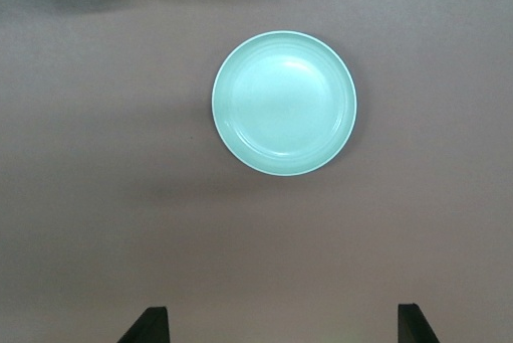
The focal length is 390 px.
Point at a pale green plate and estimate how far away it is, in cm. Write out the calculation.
Position in the image: (284, 103)
Edge pixels: (211, 103), (356, 103)
Size in pixels = 356 - 211 = 145 px
Real size: about 20.0 cm
Depth = focal length * real size / size in pixels = 390 * 20.0 / 145 = 53.8 cm
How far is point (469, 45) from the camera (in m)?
0.53
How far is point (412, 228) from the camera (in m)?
0.61
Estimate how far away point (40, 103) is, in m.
0.55
